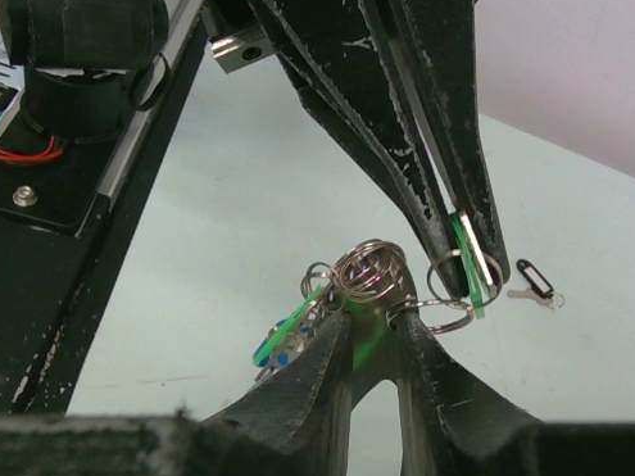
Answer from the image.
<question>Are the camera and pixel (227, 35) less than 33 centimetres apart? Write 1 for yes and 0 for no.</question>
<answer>1</answer>
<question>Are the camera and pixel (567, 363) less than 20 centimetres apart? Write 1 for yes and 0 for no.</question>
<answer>0</answer>
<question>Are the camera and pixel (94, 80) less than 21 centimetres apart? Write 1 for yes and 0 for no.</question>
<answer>0</answer>
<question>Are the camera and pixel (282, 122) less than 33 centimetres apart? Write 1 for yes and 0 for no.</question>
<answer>0</answer>
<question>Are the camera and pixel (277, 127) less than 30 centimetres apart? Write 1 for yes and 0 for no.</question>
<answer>0</answer>
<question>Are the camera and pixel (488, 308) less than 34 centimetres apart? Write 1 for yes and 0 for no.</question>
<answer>0</answer>
